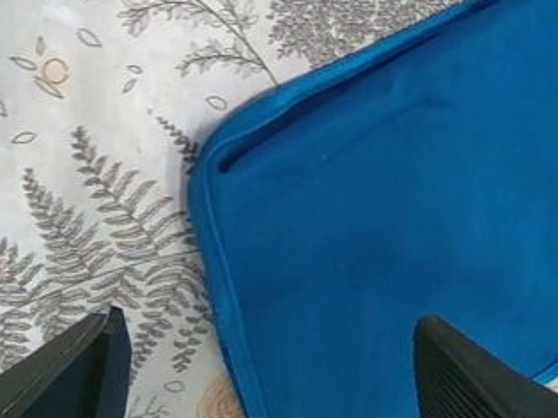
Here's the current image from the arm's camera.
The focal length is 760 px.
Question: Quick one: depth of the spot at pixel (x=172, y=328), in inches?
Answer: Approximately 11.0in.

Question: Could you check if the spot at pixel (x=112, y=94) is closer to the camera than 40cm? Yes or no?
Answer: Yes.

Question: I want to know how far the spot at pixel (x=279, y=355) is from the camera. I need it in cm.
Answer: Approximately 30.5cm.

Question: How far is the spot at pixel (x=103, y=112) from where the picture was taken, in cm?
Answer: Approximately 23.6cm.

